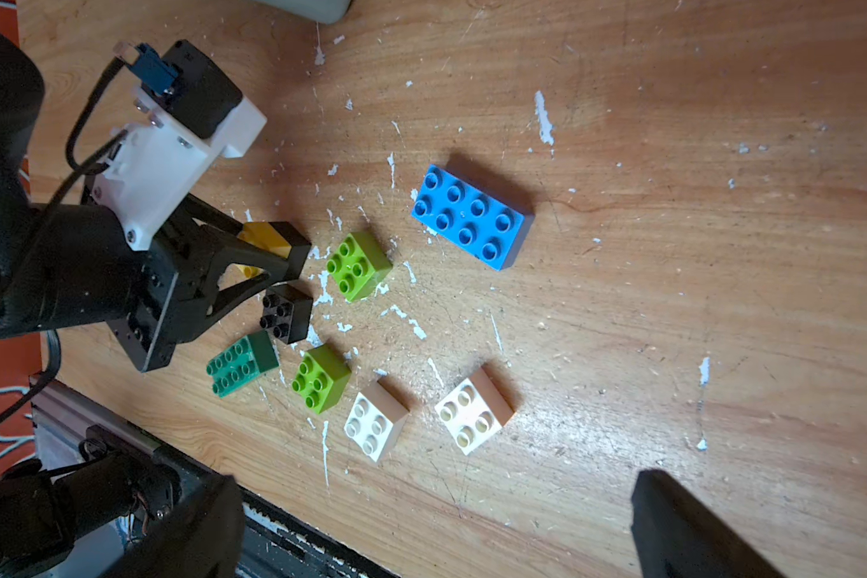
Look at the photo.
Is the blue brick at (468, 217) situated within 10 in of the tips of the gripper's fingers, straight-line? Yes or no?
Yes.
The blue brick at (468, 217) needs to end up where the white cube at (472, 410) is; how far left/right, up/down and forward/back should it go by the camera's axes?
0.1 in right / 4.0 in down / 0.3 in forward.
